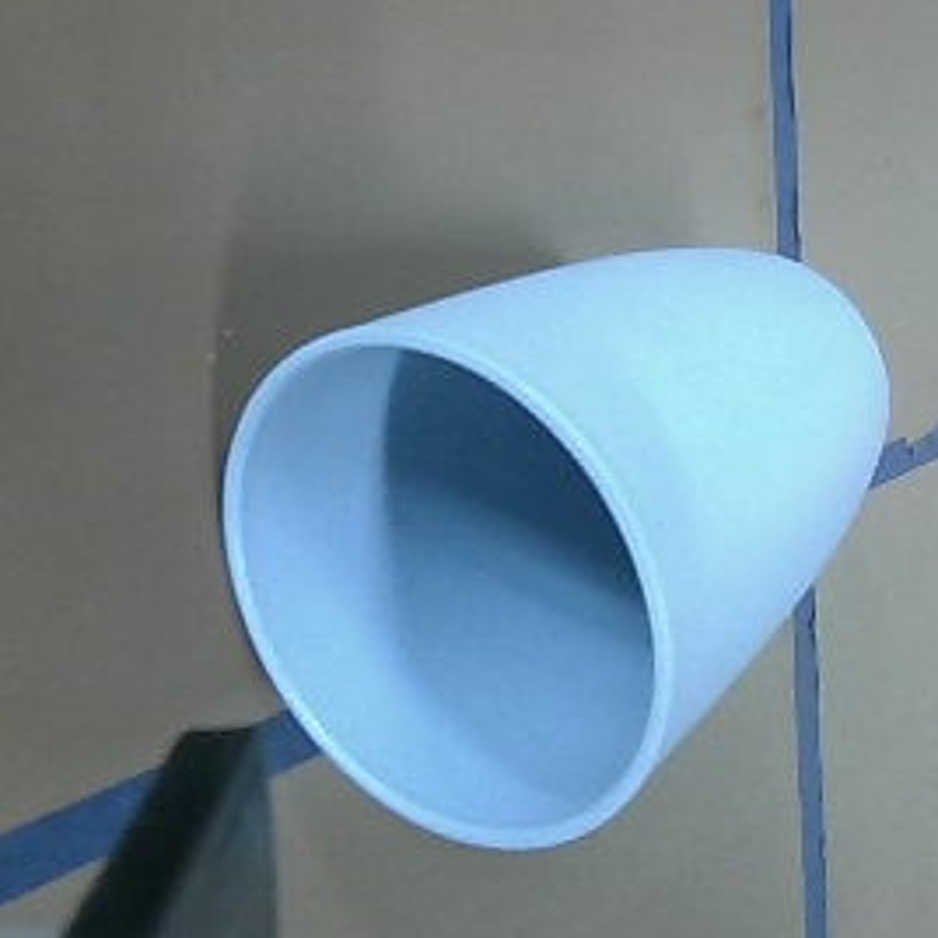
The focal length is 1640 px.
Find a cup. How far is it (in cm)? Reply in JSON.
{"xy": [509, 589], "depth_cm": 28.0}
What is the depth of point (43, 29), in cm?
21.9
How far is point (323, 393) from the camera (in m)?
0.247
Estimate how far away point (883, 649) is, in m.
0.421
